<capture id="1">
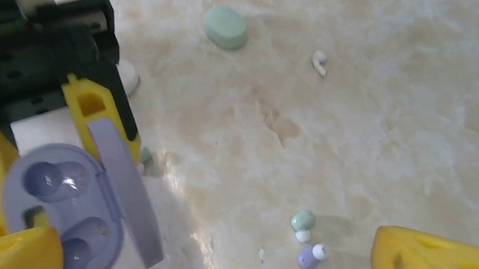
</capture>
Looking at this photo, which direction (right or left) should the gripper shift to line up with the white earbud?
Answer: Right.
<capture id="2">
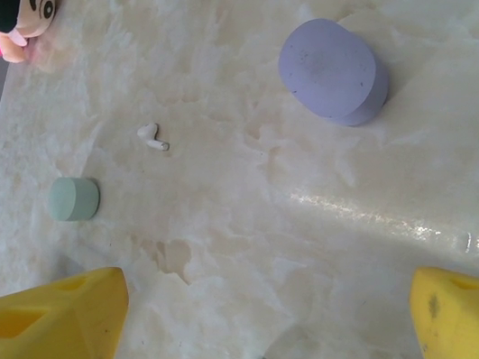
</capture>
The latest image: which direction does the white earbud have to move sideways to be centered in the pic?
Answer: Right.
